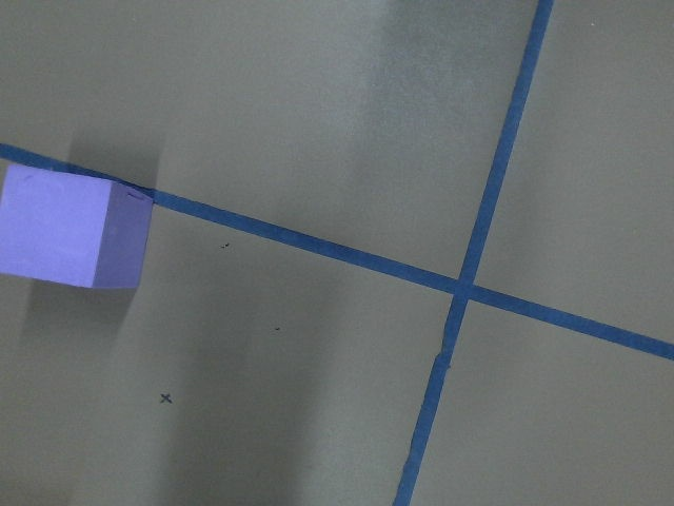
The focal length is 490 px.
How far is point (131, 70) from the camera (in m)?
0.334
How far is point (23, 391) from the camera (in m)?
0.320
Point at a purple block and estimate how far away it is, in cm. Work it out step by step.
Position in the image: (74, 229)
Edges: (63, 283), (81, 176)
Apparent size = sqrt((81 - 63)^2 + (283 - 176)^2) = 109 px
Real size: about 6.0 cm
Depth = focal length * real size / apparent size = 490 * 6.0 / 109 = 27.0 cm
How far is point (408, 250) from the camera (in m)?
0.327
